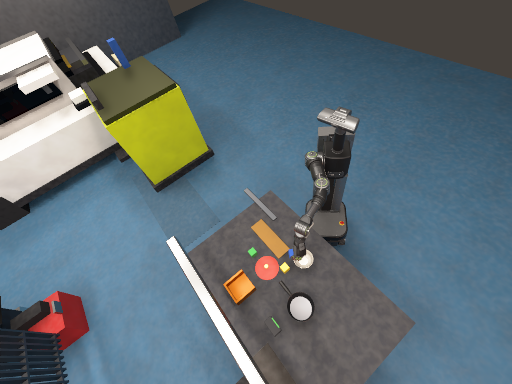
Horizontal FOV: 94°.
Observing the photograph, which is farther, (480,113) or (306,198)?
(480,113)

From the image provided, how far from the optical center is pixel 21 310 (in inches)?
89.99

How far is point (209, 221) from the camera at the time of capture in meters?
2.83

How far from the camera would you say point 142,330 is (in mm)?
2275

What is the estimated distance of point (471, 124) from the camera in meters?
2.99

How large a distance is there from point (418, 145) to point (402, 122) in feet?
1.44

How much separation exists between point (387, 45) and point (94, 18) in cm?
568.1

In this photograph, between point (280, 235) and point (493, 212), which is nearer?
point (280, 235)

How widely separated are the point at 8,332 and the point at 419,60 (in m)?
5.84

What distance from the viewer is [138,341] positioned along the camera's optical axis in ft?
7.31

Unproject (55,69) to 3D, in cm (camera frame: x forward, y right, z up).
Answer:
(304.8, -254.8, 155.7)

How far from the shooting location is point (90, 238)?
9.763ft

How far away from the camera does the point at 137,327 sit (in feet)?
7.54

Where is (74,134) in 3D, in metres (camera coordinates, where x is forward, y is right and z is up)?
(3.169, -2.398, 0.760)

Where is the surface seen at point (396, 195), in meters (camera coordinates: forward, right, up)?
(2.623, 1.536, -0.038)

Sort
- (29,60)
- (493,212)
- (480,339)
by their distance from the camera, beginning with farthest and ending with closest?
(29,60)
(493,212)
(480,339)

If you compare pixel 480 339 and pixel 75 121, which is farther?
pixel 75 121

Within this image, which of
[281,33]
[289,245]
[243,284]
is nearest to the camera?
[243,284]

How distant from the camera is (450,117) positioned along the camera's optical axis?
3112 millimetres

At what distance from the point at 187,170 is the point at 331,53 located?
3.45m

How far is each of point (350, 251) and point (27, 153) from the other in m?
3.96

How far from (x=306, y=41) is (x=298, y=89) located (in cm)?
160.5

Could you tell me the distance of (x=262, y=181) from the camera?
303.2 cm
